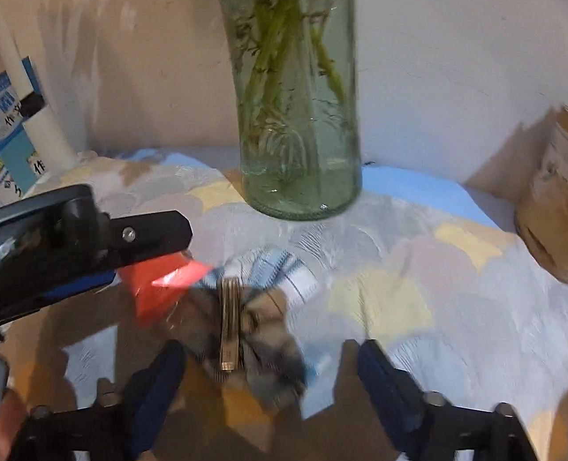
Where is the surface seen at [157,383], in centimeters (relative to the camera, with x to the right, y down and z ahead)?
(-4.3, 5.0, 7.4)

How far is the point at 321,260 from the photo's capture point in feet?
0.522

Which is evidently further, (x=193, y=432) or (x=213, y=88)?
(x=213, y=88)

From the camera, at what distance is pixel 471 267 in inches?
5.77

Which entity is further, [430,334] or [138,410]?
[430,334]

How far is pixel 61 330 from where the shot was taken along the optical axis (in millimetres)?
133

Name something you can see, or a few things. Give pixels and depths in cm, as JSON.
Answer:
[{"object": "checked bow", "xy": [262, 312], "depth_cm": 12.8}]

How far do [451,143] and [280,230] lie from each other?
17.3 centimetres

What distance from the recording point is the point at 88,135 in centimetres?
31.0

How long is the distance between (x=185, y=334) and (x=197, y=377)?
0.084ft

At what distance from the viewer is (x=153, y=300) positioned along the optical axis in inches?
5.12

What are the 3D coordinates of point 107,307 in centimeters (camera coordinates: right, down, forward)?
(-11.5, 4.7, 14.5)

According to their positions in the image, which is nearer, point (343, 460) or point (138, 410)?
point (138, 410)

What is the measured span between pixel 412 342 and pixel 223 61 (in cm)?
25.8

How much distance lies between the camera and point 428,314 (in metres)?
0.129

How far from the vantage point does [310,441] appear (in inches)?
3.62

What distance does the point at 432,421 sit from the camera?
5.7cm

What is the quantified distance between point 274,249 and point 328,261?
0.033m
